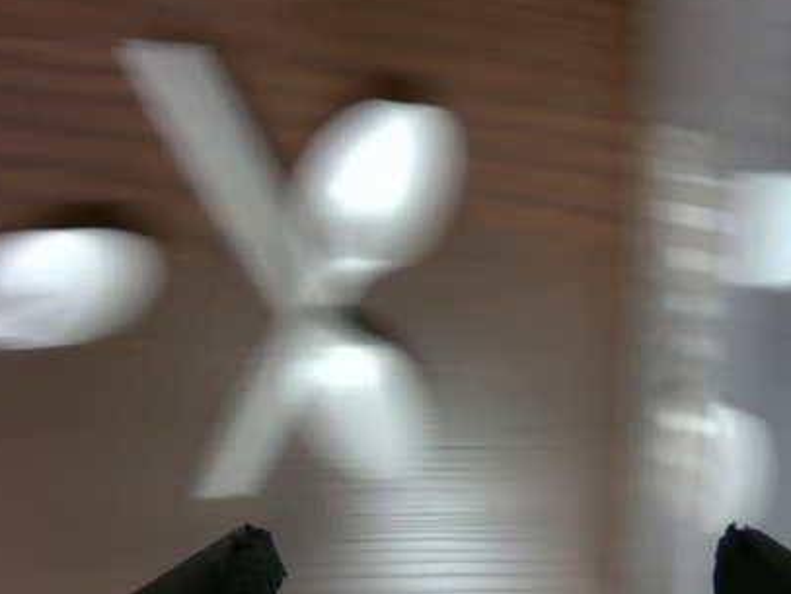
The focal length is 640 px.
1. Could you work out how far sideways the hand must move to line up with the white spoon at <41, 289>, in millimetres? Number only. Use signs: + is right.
-153
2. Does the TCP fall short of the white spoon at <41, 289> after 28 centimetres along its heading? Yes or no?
no
